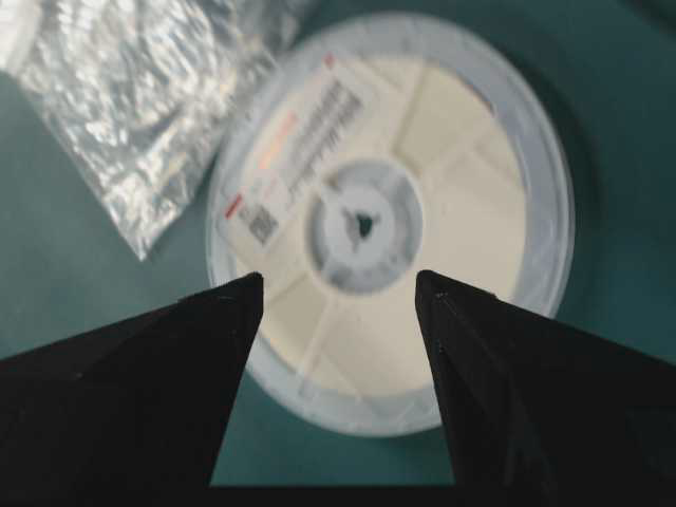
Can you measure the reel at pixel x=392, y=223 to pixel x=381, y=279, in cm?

Around 2.4 cm, point to point.

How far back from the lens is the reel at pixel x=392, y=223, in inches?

Roughly 11.3 in from the viewpoint.

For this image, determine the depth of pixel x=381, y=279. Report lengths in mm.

Its depth is about 290 mm.

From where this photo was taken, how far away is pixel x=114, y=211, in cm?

Roughly 38.6 cm.

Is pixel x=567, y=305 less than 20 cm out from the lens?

nope

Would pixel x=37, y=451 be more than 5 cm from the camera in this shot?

yep

